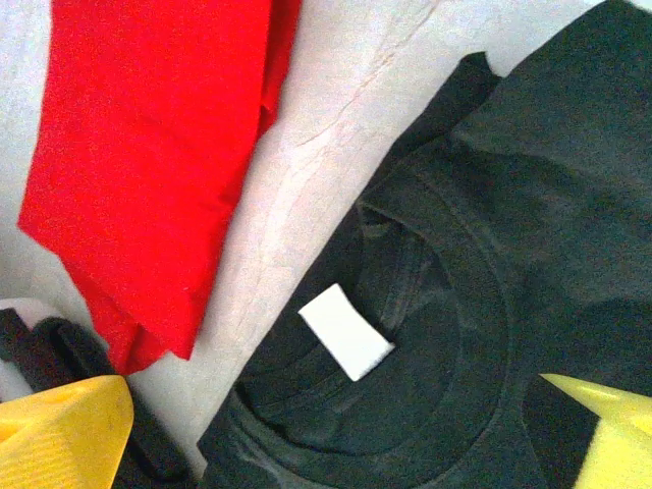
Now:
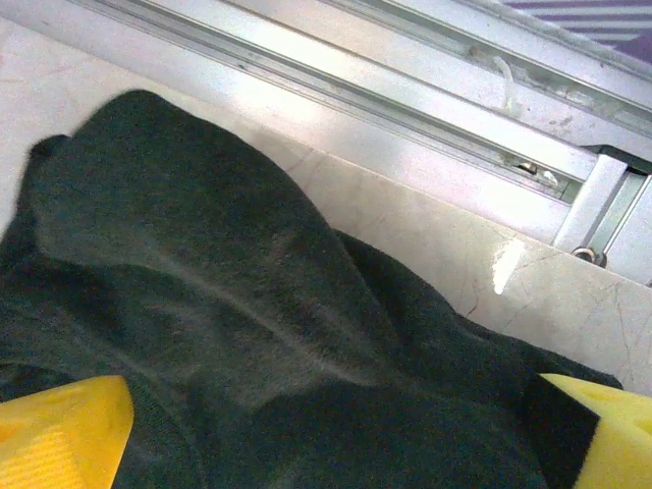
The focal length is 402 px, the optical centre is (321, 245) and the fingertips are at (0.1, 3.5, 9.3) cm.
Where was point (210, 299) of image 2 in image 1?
[596, 193]
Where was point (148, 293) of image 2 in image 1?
[529, 182]
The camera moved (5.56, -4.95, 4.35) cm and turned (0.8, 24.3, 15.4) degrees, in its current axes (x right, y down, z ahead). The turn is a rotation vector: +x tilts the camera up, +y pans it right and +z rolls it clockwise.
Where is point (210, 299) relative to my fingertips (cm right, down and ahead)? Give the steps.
In image 1: (596, 193)
Lens distortion: small
Without the rotation = (596, 193) rotated by (-0.8, -24.3, -15.4) degrees = (376, 167)
Parallax in x = 376 - 210 = 166 px
Pixels from centre = 376 - 321 = 55 px
Depth = (focal length * move right - pixels from centre * move ahead) / parallax = (402 * 5.56 - 55 * 4.35) / 166 = (2235.12 - 239.25) / 166 = 1995.87 / 166 = 12.0 cm
Right of the camera = (x - centre x) * depth / focal length = (210 - 321) * 12.0 / 402 = -3.3 cm
Down from the camera = (y - centre y) * depth / focal length = (299 - 245) * 12.0 / 402 = 1.6 cm
From the fingertips = (right, down, depth) - fingertips = (-3.3, 1.6, 12.0) - (0.1, 3.5, 9.3) = (-3.4, -1.9, 2.7) cm
Would closing now pinch that exact spot? no
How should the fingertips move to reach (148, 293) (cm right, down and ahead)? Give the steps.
In image 1: (529, 182)
Lens distortion: small
Without the rotation = (529, 182) rotated by (-0.8, -24.3, -15.4) degrees = (324, 168)
Parallax in x = 324 - 148 = 176 px
Pixels from centre = 324 - 321 = 3 px
Depth = (focal length * move right - pixels from centre * move ahead) / parallax = (402 * 5.56 - 3 * 4.35) / 176 = (2235.12 - 13.05) / 176 = 2222.07 / 176 = 12.6 cm
Right of the camera = (x - centre x) * depth / focal length = (148 - 321) * 12.6 / 402 = -5.4 cm
Down from the camera = (y - centre y) * depth / focal length = (293 - 245) * 12.6 / 402 = 1.5 cm
From the fingertips = (right, down, depth) - fingertips = (-5.4, 1.5, 12.6) - (0.1, 3.5, 9.3) = (-5.5, -2.0, 3.3) cm
Would closing now pinch that exact spot? no
